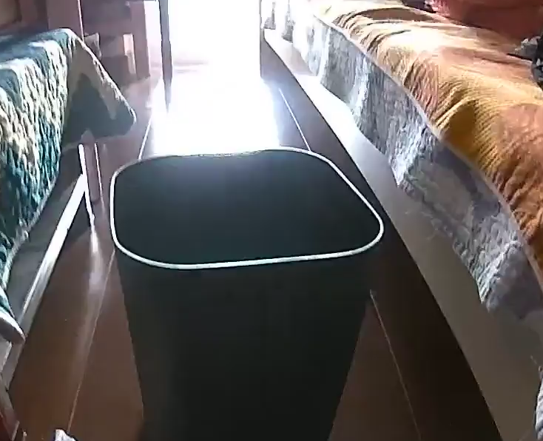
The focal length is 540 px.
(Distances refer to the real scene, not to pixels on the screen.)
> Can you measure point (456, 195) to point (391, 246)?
I'd say 0.451 m.
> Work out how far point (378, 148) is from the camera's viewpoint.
Close to 0.726 m.
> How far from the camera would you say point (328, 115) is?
About 1.050 m.
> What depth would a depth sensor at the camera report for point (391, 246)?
Its depth is about 0.943 m.
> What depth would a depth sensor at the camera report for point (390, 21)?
Roughly 0.836 m from the viewpoint.
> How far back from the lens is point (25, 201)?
I'd say 0.574 m.
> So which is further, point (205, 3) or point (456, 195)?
Point (205, 3).
